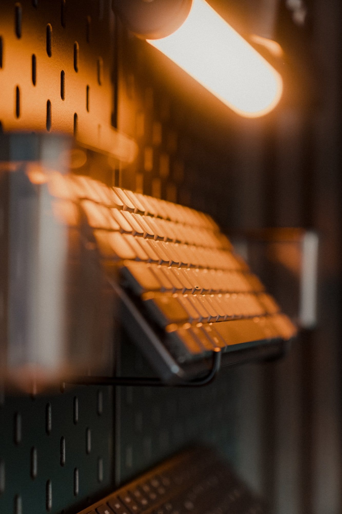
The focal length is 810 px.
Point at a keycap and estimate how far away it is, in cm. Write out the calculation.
Location: (240, 331)
Endpoints: (215, 330), (264, 333)
Apparent size = √((264 - 215)² + (333 - 330)²) = 49 px
Physical size ≈ 4.7 cm
Distance = focal length × physical size / apparent size = 810 × 4.7 / 49 = 77.7 cm
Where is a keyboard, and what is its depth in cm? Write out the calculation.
Location: (173, 271)
Endpoints: (52, 174), (269, 347)
Apparent size = √((269 - 52)² + (347 - 174)²) = 278 px
Physical size ≈ 25.8 cm
Distance = focal length × physical size / apparent size = 810 × 25.8 / 278 = 75.2 cm
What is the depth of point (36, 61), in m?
0.714
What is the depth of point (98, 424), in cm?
82.9
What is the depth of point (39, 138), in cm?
71.0
